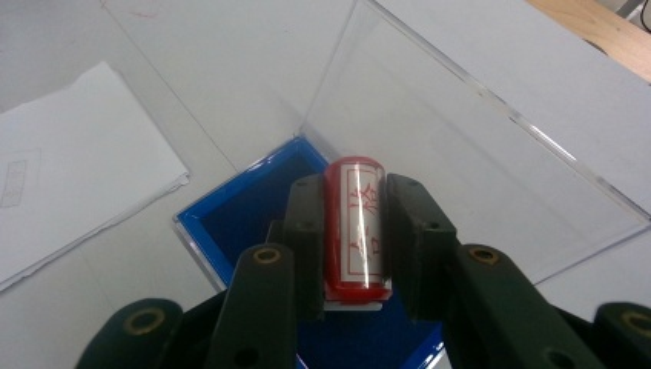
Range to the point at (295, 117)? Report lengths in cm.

The point at (295, 117) sits about 22.4 centimeters away.

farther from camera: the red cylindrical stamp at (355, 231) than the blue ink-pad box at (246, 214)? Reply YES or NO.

NO.

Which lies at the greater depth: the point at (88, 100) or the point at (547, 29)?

The point at (547, 29) is the farther one.

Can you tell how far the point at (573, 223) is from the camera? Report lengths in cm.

Looks like 20.4 centimeters.

